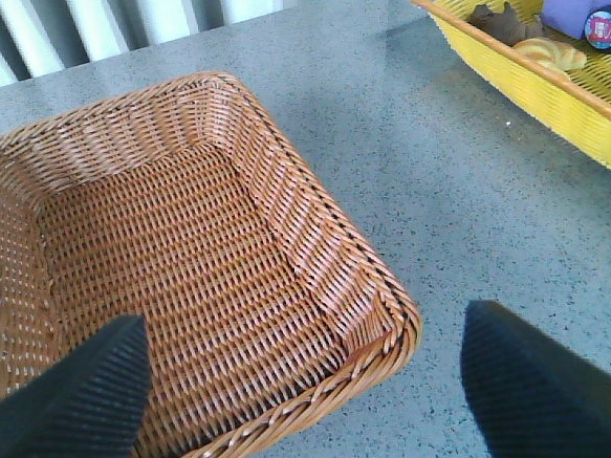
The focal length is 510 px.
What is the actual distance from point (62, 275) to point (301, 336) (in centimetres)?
19.5

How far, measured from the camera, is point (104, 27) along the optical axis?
2.082 feet

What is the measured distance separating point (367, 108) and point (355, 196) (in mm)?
136

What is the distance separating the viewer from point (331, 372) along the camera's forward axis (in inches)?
13.08

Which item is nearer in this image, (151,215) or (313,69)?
(151,215)

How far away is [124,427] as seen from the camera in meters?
0.094

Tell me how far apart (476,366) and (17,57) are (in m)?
0.692

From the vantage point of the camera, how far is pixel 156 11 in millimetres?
642

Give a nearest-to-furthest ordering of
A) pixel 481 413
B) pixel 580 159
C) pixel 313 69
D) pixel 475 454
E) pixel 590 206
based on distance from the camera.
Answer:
pixel 481 413 → pixel 475 454 → pixel 590 206 → pixel 580 159 → pixel 313 69

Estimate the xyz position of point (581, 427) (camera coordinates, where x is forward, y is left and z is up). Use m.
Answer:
(0.068, -0.036, -0.026)

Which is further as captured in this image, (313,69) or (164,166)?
(313,69)

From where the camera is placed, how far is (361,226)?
0.431m

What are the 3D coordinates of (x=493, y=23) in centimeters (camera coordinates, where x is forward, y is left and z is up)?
(53.8, -19.9, 21.8)

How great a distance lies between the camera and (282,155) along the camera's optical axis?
0.402 m

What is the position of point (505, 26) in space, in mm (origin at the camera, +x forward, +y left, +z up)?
(531, -210, 212)

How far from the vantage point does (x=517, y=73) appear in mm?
471

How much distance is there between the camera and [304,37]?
25.96 inches

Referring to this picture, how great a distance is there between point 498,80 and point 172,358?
0.401m

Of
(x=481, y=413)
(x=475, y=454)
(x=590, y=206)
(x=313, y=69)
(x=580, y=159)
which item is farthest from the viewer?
(x=313, y=69)

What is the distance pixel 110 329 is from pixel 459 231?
36.0 centimetres

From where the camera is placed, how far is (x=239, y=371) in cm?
33.9

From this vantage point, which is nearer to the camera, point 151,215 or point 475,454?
point 475,454

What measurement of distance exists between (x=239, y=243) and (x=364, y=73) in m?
0.288
